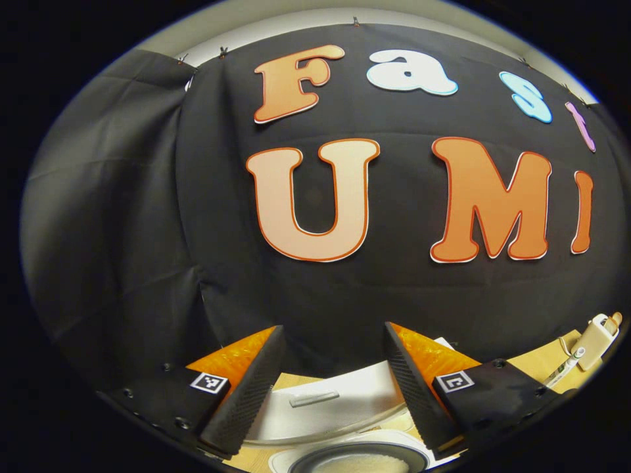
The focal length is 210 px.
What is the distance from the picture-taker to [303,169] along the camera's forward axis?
0.45 meters

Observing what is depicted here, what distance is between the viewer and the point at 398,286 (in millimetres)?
433

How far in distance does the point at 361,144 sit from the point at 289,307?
0.50 meters

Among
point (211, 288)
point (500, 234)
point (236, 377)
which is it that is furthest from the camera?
point (211, 288)

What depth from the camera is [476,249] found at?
14.22 inches

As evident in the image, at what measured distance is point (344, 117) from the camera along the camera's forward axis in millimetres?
395

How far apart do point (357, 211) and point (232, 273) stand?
41.1 centimetres

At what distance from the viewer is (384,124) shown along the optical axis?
37.3 centimetres

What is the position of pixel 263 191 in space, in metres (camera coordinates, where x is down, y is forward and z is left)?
(-0.124, 0.491, 0.128)

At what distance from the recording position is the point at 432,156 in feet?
1.17

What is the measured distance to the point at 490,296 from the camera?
36.5cm

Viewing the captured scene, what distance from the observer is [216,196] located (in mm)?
541

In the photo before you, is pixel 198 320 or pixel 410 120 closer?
pixel 410 120

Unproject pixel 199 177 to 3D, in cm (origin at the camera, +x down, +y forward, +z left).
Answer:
(-19.9, 53.7, 35.0)

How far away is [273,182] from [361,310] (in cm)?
40.6

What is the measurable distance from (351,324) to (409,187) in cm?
39.8

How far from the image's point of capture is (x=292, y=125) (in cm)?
43.4

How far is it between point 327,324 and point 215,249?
15.70 inches

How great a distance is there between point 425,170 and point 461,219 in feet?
0.46

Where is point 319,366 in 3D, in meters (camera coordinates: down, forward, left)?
(0.493, 0.576, -0.003)

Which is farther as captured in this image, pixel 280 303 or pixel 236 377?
pixel 280 303

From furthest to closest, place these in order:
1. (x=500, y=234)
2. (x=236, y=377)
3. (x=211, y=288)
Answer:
(x=211, y=288) → (x=500, y=234) → (x=236, y=377)

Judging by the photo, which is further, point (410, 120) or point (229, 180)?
point (229, 180)
